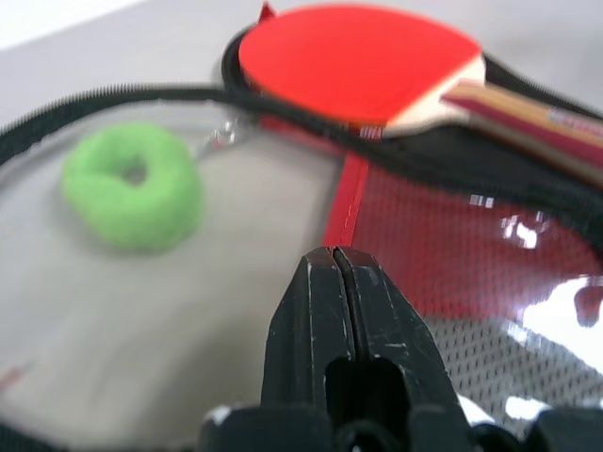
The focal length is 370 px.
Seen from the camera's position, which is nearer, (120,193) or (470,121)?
(120,193)

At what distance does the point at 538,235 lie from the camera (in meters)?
0.15

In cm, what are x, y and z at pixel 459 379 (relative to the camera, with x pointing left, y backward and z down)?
(-4.9, -11.2, 4.6)

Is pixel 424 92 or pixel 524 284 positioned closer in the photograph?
pixel 524 284

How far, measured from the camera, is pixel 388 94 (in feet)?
0.70

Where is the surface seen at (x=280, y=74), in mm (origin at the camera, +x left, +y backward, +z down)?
(12, -224, -94)

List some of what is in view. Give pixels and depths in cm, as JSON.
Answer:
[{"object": "red soft case", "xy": [529, 312], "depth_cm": 12.8}]

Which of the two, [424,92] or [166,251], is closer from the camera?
[166,251]

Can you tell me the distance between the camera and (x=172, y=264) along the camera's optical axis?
0.15m

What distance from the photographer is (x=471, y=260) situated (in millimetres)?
141

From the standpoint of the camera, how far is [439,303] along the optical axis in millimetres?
129

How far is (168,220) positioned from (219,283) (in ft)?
0.13

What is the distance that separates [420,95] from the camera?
0.691ft

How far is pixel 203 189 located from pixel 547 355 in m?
0.15

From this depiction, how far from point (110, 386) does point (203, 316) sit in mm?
36

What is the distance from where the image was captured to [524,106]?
7.74 inches

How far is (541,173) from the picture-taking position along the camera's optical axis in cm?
18.6

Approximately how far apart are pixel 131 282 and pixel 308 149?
11.0cm
